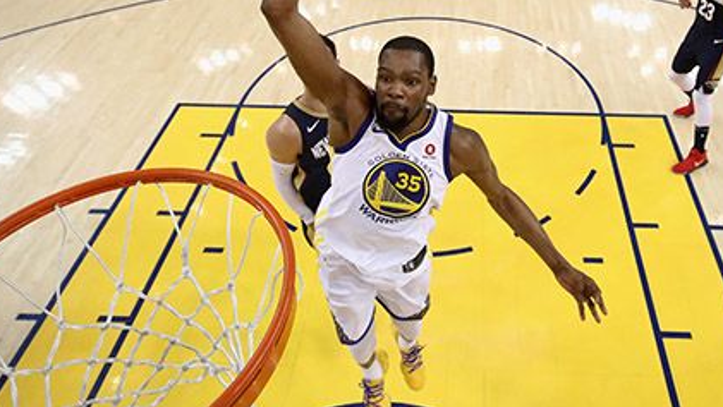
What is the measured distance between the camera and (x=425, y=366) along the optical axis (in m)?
3.58

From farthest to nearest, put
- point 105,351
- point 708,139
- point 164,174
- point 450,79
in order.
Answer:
1. point 450,79
2. point 708,139
3. point 105,351
4. point 164,174

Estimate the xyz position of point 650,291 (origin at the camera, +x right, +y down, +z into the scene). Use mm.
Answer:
(1851, 566, 3764)

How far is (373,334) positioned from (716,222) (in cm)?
278

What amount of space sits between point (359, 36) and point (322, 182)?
337 cm

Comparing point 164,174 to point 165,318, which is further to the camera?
point 165,318

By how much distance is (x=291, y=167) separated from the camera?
3.17 meters

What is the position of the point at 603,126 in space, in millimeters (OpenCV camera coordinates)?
(2067, -652, 4942)

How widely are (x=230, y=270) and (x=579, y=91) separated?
3.37 metres

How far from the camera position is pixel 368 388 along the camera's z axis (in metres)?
3.19

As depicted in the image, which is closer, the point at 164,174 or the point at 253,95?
the point at 164,174

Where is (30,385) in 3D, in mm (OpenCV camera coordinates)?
(-1820, 998, 3893)

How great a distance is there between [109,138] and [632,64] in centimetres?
479

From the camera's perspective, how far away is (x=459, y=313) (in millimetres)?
3827

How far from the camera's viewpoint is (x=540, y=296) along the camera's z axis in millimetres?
3845

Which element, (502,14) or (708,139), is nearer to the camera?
(708,139)

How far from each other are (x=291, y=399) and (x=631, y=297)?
213 centimetres

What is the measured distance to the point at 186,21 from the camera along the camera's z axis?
6.86 m

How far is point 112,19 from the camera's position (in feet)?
23.0

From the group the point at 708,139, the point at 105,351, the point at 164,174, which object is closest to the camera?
the point at 164,174

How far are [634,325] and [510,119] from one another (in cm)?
212

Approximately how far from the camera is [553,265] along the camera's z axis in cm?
235

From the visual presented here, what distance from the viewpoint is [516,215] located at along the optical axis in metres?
2.36
